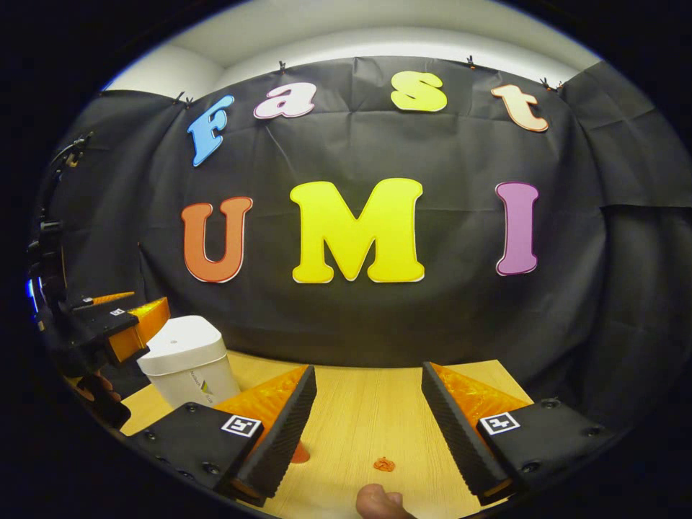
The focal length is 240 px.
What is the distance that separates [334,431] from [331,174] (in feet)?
2.499

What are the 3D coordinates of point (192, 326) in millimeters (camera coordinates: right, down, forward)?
(-369, 172, 434)

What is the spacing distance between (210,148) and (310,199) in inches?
20.65

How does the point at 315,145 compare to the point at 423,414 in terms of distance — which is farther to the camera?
the point at 315,145

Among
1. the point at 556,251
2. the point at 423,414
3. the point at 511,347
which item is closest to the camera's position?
the point at 423,414

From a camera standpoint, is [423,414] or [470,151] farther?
[470,151]

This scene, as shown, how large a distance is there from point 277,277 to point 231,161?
486 mm

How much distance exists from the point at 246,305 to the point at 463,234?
0.702 meters

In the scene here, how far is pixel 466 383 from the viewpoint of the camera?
0.329ft

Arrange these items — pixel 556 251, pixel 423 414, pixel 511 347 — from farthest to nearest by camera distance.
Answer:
pixel 511 347
pixel 556 251
pixel 423 414

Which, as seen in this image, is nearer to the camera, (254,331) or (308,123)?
(308,123)

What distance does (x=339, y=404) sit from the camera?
512 millimetres

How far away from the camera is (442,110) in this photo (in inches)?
21.99

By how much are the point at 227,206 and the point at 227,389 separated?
0.611 m

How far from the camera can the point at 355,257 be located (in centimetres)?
61.4

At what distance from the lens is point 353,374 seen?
0.665 m

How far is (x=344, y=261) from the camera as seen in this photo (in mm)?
620

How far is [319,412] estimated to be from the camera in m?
0.475

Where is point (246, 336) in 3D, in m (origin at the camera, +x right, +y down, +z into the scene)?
(-0.362, 0.302, 0.728)

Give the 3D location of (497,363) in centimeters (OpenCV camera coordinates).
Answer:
(51.5, 40.9, 59.5)

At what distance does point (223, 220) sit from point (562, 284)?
1157 millimetres

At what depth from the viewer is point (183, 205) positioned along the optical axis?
711 millimetres

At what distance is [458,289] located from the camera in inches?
22.75
